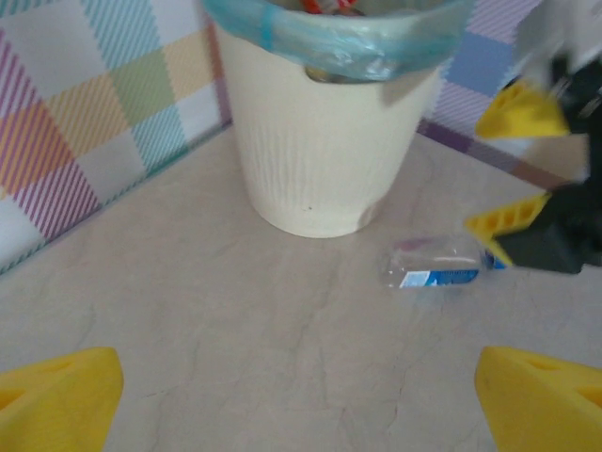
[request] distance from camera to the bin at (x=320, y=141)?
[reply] Around 14.7 in.
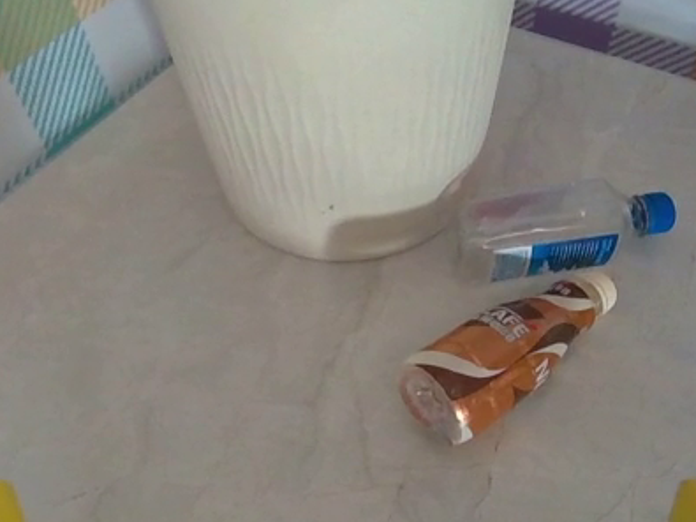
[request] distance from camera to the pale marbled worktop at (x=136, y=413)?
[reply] Around 18.2 in.
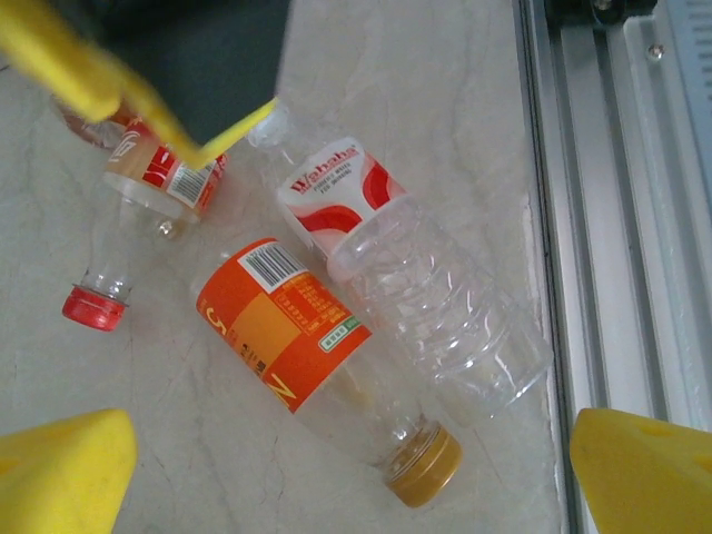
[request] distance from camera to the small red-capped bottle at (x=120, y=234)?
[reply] Around 11.8 in.
